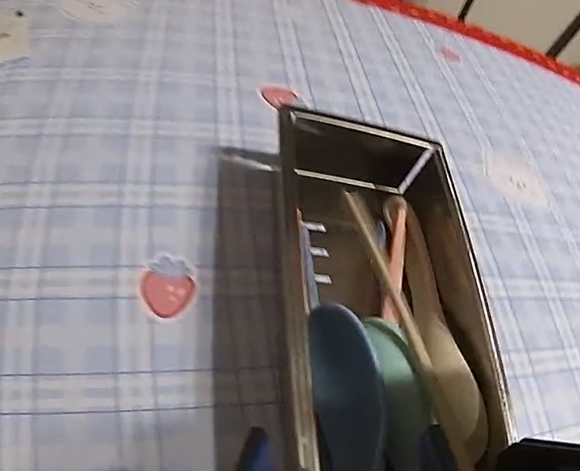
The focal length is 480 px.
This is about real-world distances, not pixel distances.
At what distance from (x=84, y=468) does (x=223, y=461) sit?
0.184 ft

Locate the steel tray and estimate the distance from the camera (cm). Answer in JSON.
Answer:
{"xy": [296, 322], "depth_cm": 17.3}

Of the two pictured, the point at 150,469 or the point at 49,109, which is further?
the point at 49,109

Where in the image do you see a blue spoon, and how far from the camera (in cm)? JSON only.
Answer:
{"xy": [346, 385], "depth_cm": 16.8}

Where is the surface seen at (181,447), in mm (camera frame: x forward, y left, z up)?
(172, 44, -81)

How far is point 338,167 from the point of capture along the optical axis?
27.4 centimetres

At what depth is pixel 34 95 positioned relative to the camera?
0.257m

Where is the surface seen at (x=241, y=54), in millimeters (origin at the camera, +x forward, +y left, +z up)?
(332, 37, 132)

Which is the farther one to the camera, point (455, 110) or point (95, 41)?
point (455, 110)

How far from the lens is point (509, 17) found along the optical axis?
130.2 centimetres

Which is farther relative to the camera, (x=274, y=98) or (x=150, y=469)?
(x=274, y=98)

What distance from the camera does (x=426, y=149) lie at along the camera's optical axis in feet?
0.861

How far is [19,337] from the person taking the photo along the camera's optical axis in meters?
0.177

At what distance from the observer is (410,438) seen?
17.1cm

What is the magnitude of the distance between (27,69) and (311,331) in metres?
0.250

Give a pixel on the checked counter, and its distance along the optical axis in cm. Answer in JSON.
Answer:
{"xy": [33, 228], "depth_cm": 20.8}

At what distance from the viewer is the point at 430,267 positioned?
0.241m

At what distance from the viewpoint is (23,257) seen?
0.652 ft

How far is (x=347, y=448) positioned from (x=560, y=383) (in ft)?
0.537

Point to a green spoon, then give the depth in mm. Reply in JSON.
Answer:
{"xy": [397, 354], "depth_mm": 188}

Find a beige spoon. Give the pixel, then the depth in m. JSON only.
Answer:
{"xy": [459, 369], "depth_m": 0.192}

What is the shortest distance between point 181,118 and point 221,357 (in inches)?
5.83
